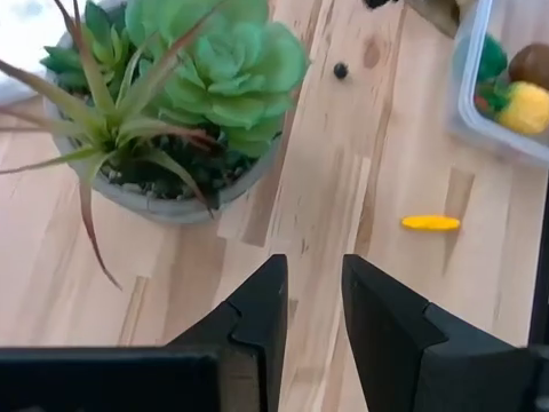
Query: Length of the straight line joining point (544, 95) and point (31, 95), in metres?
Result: 0.482
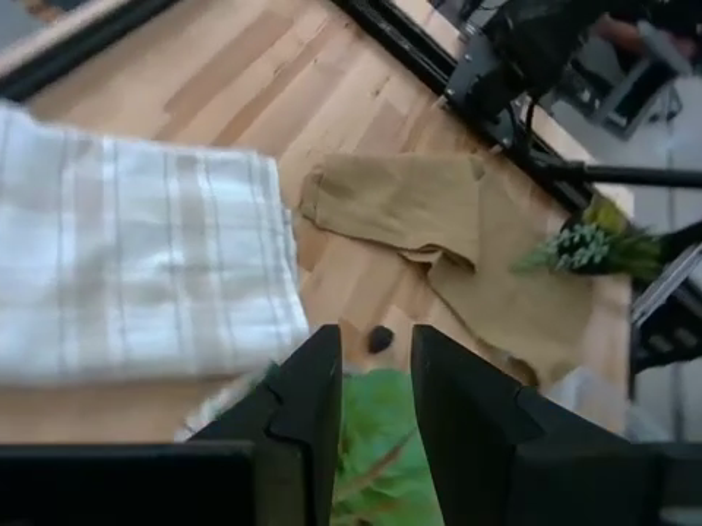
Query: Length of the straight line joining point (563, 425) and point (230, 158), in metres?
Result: 0.409
